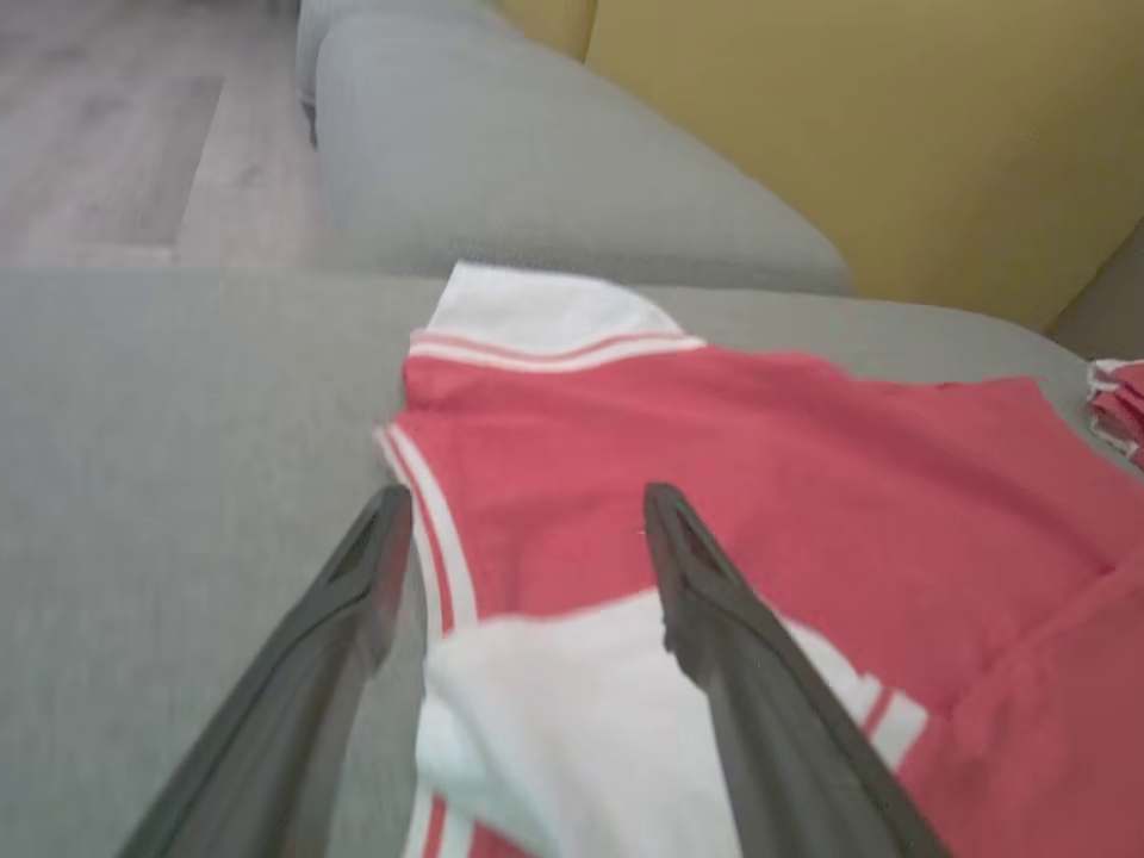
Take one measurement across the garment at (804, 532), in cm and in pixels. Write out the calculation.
Actual span ≈ 26.3 cm
Opposite edges: (408, 397), (1059, 619)
Apparent span = √((1059 − 408)² + (619 − 397)²) = 688 px
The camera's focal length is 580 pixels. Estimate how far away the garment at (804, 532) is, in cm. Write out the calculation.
Depth = focal length × actual span / apparent span = 580 × 26.3 / 688 = 22.2 cm
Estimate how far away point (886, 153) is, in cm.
67.5
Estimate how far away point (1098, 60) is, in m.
0.51
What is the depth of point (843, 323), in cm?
41.4
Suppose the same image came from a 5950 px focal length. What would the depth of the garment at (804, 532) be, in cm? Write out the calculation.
Depth = focal length × actual span / apparent span = 5950 × 26.3 / 688 = 227.4 cm
